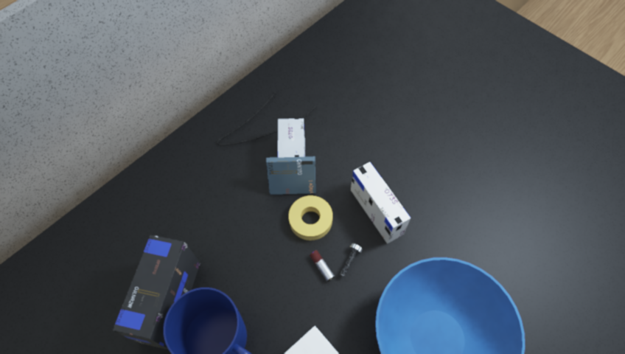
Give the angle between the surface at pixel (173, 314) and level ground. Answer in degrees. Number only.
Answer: 89
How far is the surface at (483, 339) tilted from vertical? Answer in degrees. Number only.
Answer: 50
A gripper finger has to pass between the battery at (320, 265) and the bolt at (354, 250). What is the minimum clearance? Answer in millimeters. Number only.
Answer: 8
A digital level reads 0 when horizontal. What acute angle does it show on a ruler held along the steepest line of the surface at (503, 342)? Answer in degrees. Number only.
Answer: 60
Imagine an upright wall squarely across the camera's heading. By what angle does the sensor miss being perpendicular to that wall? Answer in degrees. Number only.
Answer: 28
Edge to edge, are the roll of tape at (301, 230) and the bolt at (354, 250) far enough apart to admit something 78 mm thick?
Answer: no
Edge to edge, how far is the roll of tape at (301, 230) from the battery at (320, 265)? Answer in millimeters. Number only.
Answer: 21
